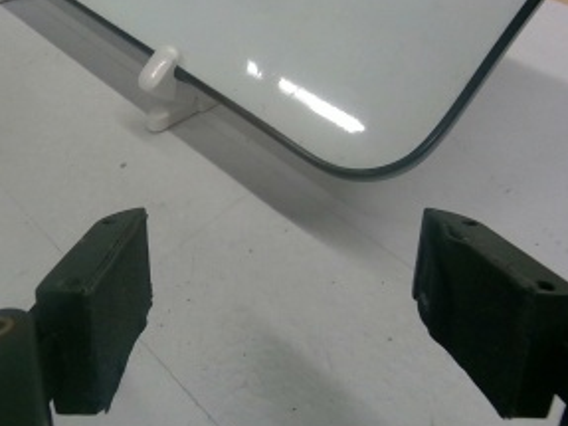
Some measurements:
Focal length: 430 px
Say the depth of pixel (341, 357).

I'd estimate 14.7 cm.

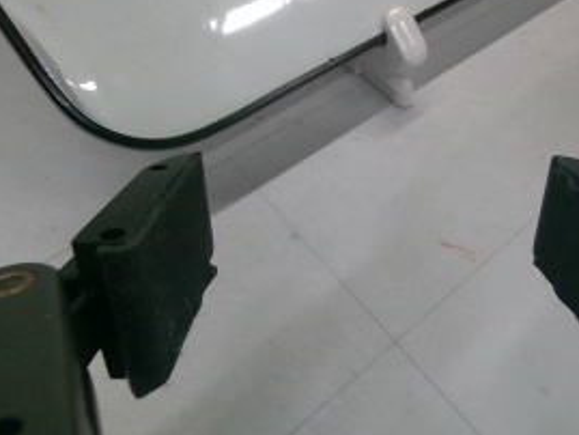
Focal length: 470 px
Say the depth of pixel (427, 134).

I'd estimate 18.8 cm.

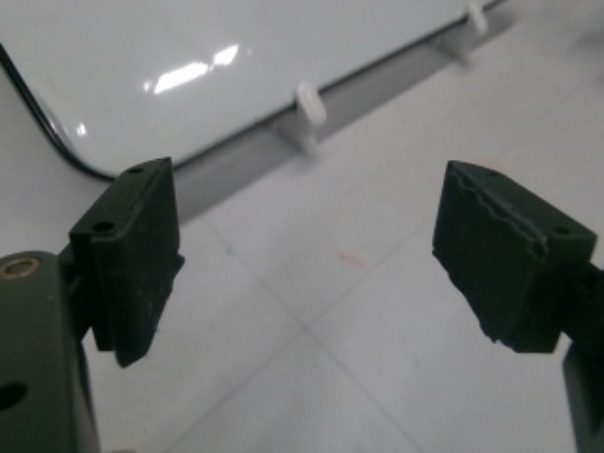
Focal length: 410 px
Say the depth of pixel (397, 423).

I'd estimate 15.5 cm.

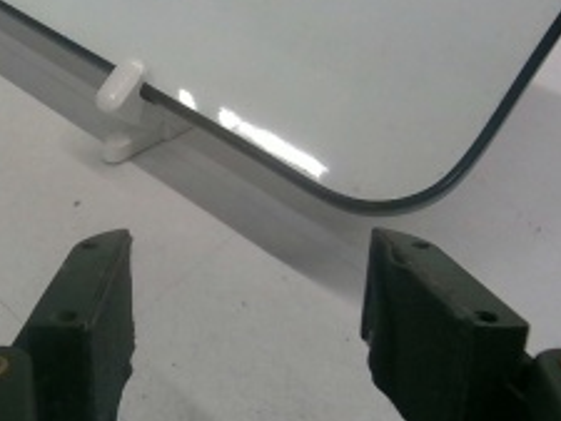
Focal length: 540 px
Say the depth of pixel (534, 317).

I'd estimate 19.2 cm.

